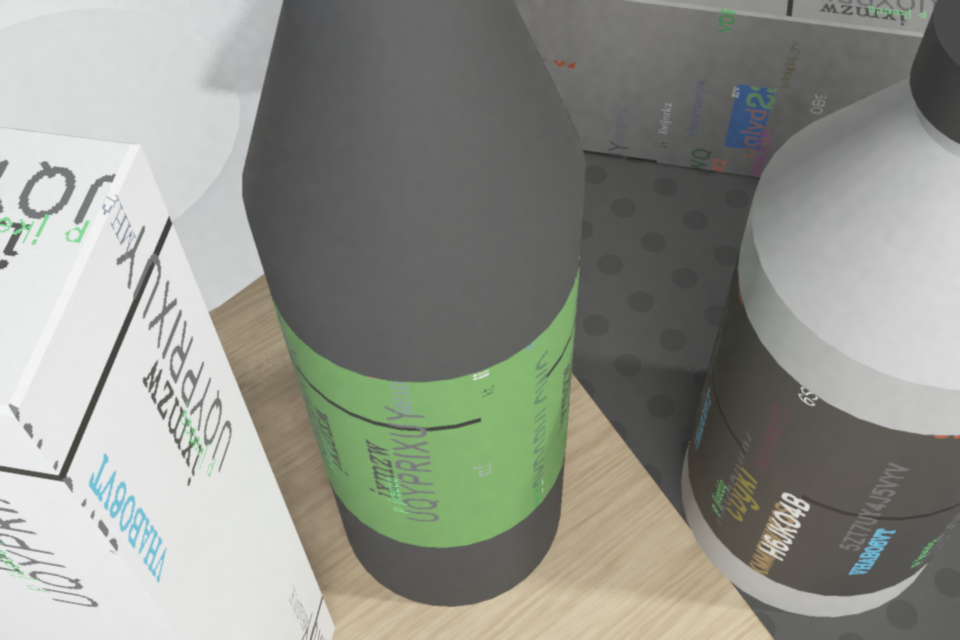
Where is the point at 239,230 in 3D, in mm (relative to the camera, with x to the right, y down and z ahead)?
(-74, -27, 356)

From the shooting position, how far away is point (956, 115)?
0.178m

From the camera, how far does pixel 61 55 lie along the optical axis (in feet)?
1.350

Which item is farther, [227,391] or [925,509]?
[925,509]

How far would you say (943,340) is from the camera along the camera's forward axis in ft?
0.645

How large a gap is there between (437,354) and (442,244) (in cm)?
2.6

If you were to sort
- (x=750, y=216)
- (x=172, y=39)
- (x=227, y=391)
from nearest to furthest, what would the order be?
(x=227, y=391)
(x=750, y=216)
(x=172, y=39)

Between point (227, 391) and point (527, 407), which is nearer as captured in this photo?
point (227, 391)

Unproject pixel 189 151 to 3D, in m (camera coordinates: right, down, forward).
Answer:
(-0.097, -0.056, 0.384)

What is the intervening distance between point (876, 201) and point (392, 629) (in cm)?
16.8

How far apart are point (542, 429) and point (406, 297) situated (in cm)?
6.8

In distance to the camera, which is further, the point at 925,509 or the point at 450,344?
the point at 925,509

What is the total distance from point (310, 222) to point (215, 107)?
0.231m

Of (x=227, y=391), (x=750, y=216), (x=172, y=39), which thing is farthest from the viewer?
(x=172, y=39)

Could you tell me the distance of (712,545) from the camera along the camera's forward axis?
0.298 metres

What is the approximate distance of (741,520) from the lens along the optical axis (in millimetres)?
275

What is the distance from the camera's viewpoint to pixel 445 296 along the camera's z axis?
0.606 ft

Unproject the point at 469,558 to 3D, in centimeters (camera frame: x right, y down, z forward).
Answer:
(-0.2, 5.7, 27.5)

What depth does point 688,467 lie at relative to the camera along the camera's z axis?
0.303 meters

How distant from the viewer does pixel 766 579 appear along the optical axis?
0.287 metres

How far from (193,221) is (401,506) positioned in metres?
0.153

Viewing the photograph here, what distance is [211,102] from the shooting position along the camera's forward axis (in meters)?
0.397

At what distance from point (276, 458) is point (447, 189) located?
171 mm
